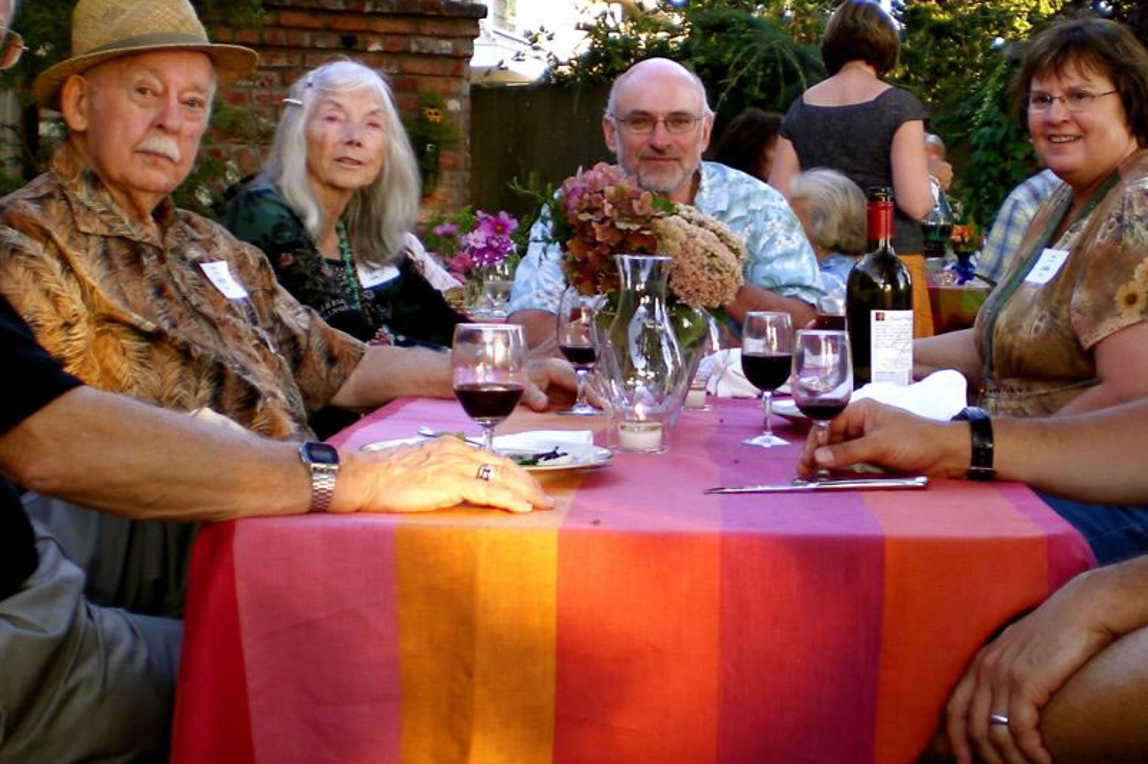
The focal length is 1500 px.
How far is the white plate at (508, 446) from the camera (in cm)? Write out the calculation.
Endpoints: (364, 448), (610, 450)
Physical size ≈ 35.2 cm
Size in pixels = √((610 - 364)² + (450 - 448)²) = 246 px
Depth = focal length · physical size / size in pixels = 1500 · 35.2 / 246 = 214.6 cm
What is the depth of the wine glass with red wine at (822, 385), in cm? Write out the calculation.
Endpoints: (822, 328), (822, 430)
Physical size ≈ 15.7 cm
Size in pixels = 430 - 328 = 102 px
Depth = focal length · physical size / size in pixels = 1500 · 15.7 / 102 = 230.9 cm
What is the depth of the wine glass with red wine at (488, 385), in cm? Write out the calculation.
Endpoints: (487, 323), (492, 448)
Physical size ≈ 18.5 cm
Size in pixels = √((492 - 487)² + (448 - 323)²) = 125 px
Depth = focal length · physical size / size in pixels = 1500 · 18.5 / 125 = 222.0 cm
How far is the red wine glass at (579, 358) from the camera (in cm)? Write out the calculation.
Endpoints: (580, 293), (575, 414)
Physical size ≈ 23.5 cm
Size in pixels = √((580 - 575)² + (414 - 293)²) = 121 px
Depth = focal length · physical size / size in pixels = 1500 · 23.5 / 121 = 291.3 cm
